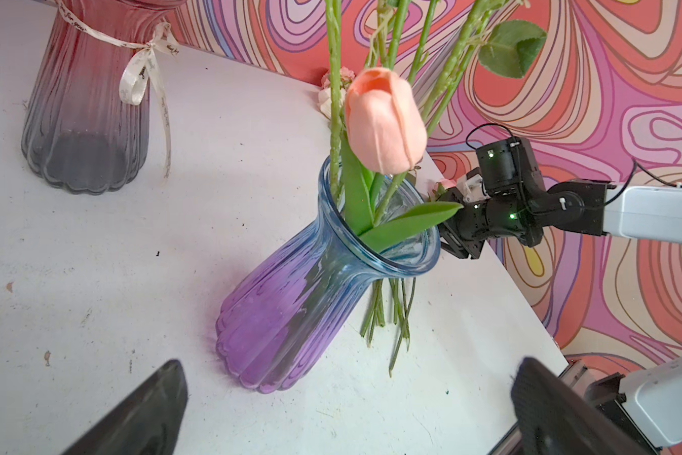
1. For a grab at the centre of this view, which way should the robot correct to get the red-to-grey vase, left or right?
left
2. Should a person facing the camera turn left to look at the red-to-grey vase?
no
